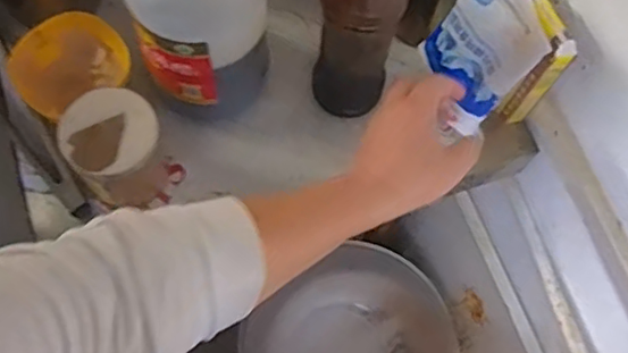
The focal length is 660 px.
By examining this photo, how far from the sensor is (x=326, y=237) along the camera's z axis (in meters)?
0.451

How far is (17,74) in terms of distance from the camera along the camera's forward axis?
0.633 m

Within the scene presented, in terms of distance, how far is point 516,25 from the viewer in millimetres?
580

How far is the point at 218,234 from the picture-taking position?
39.0 centimetres

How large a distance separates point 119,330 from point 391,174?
22.0 centimetres

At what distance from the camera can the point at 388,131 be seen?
49.1 cm

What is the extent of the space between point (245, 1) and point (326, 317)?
0.592 m

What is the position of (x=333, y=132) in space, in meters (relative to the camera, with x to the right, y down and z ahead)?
(0.016, -0.042, 0.654)

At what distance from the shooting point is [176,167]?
0.637 m

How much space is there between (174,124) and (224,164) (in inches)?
2.47

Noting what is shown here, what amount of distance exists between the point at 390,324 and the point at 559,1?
21.93 inches

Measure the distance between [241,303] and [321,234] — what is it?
77 millimetres

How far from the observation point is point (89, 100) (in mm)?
560

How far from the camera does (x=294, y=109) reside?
2.180ft

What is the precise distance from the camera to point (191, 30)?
20.36 inches

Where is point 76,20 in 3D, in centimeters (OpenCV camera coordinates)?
(-23.3, -15.1, 63.8)

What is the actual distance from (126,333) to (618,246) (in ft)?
1.461

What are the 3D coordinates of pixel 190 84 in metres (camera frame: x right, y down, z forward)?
(-0.111, -0.080, 0.580)
